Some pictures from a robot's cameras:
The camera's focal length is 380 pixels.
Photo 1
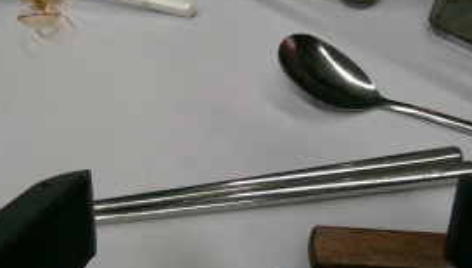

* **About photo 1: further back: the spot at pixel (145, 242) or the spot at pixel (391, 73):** The spot at pixel (391, 73)
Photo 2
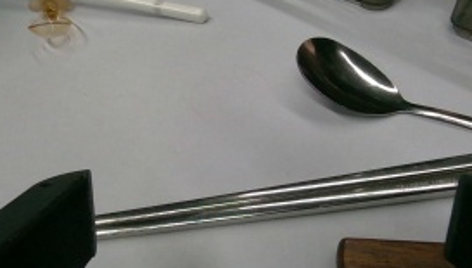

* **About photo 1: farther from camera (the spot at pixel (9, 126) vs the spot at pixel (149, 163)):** The spot at pixel (9, 126)
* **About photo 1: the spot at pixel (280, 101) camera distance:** 7.1 in
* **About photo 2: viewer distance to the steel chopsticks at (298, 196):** 5.5 in
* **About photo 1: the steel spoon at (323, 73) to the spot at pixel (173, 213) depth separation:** 0.9 in
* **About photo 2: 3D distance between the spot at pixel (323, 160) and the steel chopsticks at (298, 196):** 0.8 in
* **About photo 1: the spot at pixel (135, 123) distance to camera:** 7.2 in
